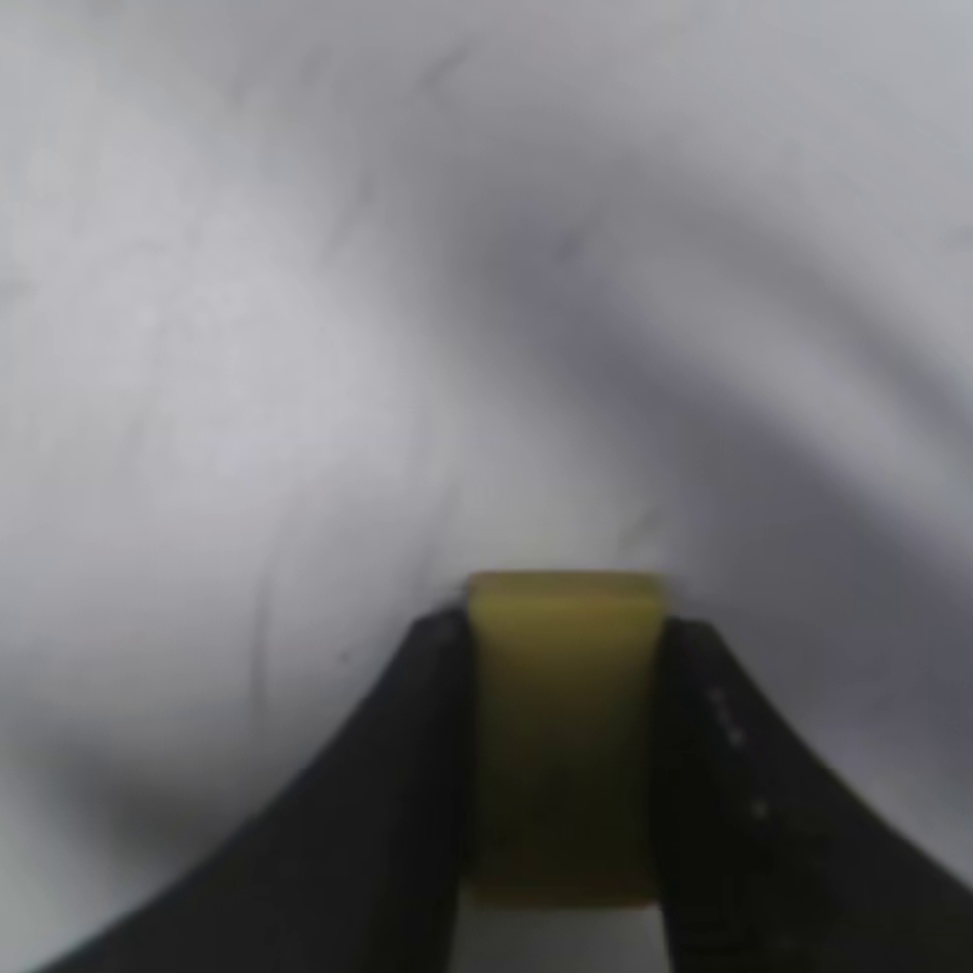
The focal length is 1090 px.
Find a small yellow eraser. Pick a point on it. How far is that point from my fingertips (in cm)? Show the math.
Where the fingertips would meet: pixel (562, 730), depth ≈ 12.0 cm
Small yellow eraser: pixel (563, 751), depth ≈ 11.4 cm
Ahead = object depth - fingertip depth = 11.4 - 12.0 = -0.6 cm
Right of the fingertips ≈ 0.0 cm
Down from the fingertips ≈ 0.0 cm
Distance = sqrt(ahead^2 + right^2 + down^2) = sqrt((-0.6)^2 + 0.0^2 + 0.0^2) = 0.6 cm
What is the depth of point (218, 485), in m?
0.119
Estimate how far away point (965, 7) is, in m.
0.118
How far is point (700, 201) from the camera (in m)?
0.119
